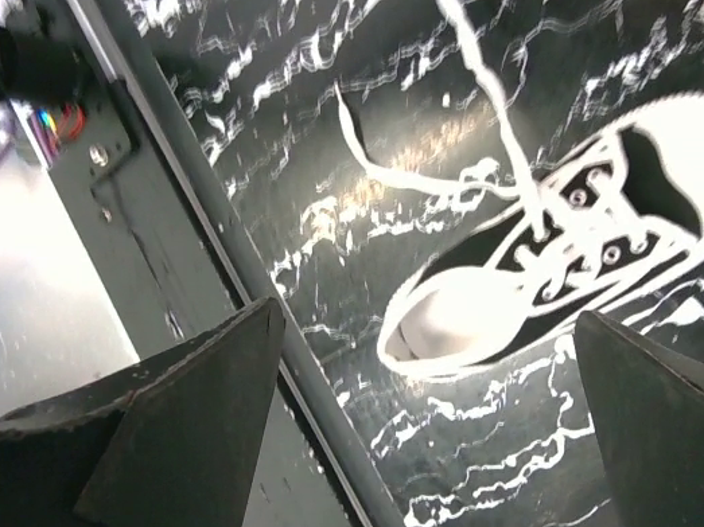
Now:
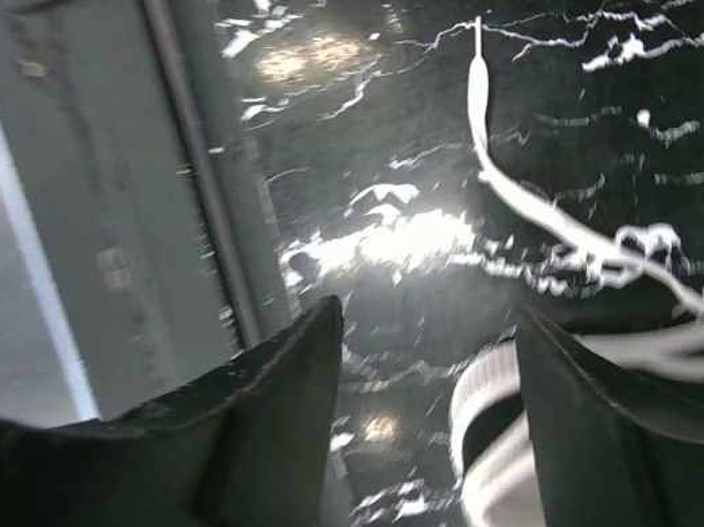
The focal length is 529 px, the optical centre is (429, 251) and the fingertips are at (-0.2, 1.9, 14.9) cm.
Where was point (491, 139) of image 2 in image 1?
[366, 150]
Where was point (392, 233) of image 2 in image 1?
[330, 232]
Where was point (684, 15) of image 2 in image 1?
[444, 34]
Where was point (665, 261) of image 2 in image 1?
[495, 181]
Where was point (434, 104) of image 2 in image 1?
[328, 143]
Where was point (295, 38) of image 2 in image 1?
[243, 138]
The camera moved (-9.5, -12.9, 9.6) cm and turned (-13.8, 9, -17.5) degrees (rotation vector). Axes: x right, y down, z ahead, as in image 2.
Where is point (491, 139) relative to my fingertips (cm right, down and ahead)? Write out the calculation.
In image 1: (366, 150)
Lens distortion: small
Without the rotation = (366, 150) rotated by (13.8, -9, 17.5) degrees = (330, -25)
Disparity in y = -25 - 139 = -164 px
Pixels from centre = -25 - 251 = -276 px
Depth = (focal length * move down - pixels from centre * move ahead) / disparity = (529 * (-12.9) - (-276) * 9.6) / (-164) = (-6824.1 - (-2649.6)) / (-164) = -4174.5 / (-164) = 25.5 cm
Right of the camera = (x - centre x) * depth / focal length = (491 - 429) * 25.5 / 529 = 3.0 cm
Down from the camera = (y - centre y) * depth / focal length = (139 - 251) * 25.5 / 529 = -5.4 cm
From the fingertips = (right, down, depth) - fingertips = (3.0, -5.4, 25.5) - (-0.2, 1.9, 14.9) = (3.2, -7.3, 10.6) cm
Is that point where the fingertips would close? no
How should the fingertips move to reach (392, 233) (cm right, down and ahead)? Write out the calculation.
In image 1: (330, 232)
Lens distortion: small
Without the rotation = (330, 232) rotated by (13.8, -9, 17.5) degrees = (267, 53)
Disparity in y = 53 - 233 = -180 px
Pixels from centre = 53 - 251 = -198 px
Depth = (focal length * move down - pixels from centre * move ahead) / disparity = (529 * (-12.9) - (-198) * 9.6) / (-180) = (-6824.1 - (-1900.8)) / (-180) = -4923.3 / (-180) = 27.4 cm
Right of the camera = (x - centre x) * depth / focal length = (392 - 429) * 27.4 / 529 = -1.9 cm
Down from the camera = (y - centre y) * depth / focal length = (233 - 251) * 27.4 / 529 = -0.9 cm
From the fingertips = (right, down, depth) - fingertips = (-1.9, -0.9, 27.4) - (-0.2, 1.9, 14.9) = (-1.7, -2.8, 12.5) cm
Is that point where the fingertips would close? no
